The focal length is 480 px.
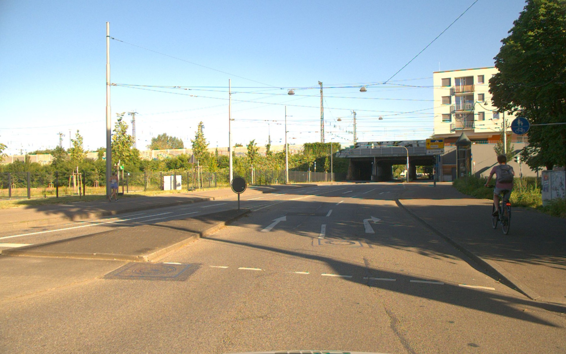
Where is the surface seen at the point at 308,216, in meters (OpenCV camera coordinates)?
(0.82, 1.56, 18.47)

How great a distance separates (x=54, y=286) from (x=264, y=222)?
965 centimetres

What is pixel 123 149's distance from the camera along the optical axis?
33.3 metres

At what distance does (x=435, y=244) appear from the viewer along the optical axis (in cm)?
1092

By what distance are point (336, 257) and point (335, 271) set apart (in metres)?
1.20

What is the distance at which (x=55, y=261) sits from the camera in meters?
8.51

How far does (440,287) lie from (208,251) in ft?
16.1

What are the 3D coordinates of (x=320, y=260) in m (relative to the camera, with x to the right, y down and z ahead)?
(0.59, 1.49, 8.63)

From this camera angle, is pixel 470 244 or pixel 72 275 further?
pixel 470 244

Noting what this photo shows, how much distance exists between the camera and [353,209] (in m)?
22.1

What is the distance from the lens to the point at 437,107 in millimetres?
79416

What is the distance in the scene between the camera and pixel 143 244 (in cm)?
996

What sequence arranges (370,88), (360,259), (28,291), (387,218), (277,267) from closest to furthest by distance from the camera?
(28,291), (277,267), (360,259), (387,218), (370,88)

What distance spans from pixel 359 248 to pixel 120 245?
5.09 meters

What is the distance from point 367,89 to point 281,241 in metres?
30.1

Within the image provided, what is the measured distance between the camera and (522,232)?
11905 mm

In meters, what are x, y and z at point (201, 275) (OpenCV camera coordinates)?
(-1.33, 1.49, 7.36)

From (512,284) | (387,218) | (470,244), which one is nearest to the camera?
(512,284)

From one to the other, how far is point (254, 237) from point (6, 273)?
18.6 ft

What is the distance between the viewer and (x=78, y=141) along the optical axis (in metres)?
46.8

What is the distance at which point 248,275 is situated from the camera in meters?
7.33

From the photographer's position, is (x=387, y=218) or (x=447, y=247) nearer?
(x=447, y=247)

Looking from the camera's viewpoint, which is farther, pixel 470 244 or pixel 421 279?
pixel 470 244
